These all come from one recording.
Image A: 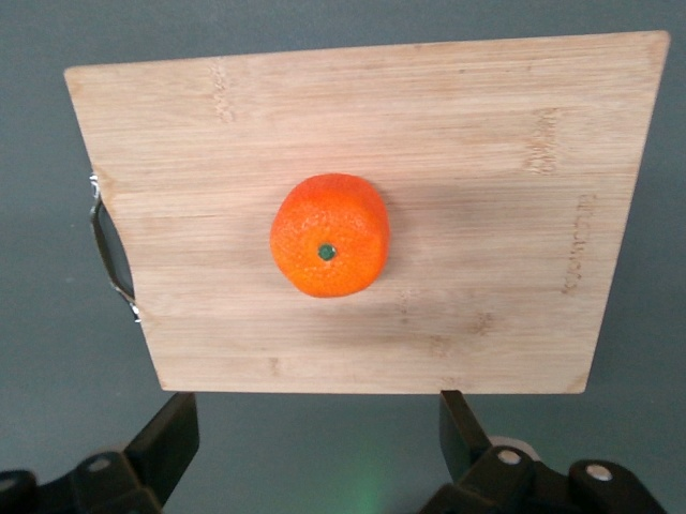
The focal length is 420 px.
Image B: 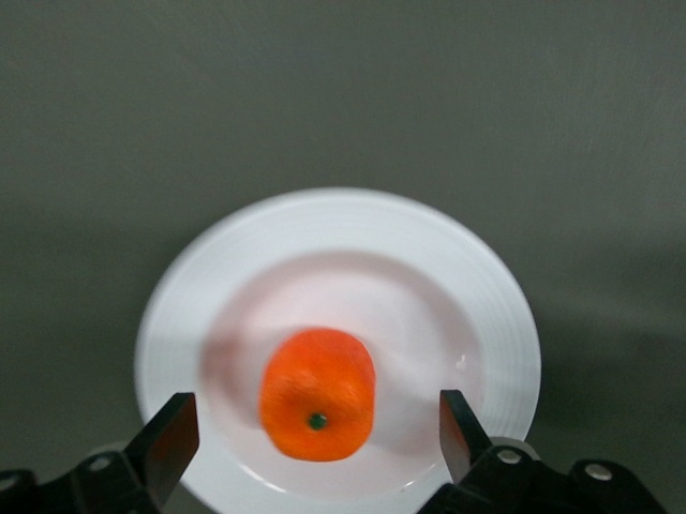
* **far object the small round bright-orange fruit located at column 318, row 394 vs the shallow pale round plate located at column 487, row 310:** shallow pale round plate
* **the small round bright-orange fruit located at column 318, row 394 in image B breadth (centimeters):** 5.7
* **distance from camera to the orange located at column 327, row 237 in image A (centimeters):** 21.0
